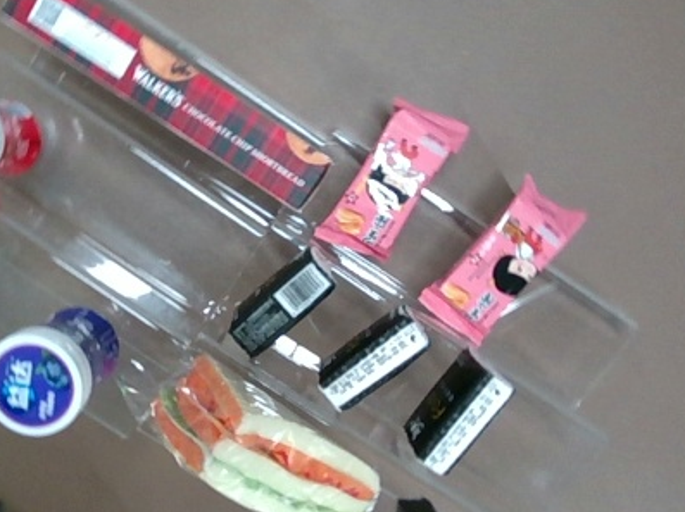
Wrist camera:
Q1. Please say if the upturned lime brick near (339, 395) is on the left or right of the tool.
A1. Not visible

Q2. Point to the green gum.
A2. Green gum not found

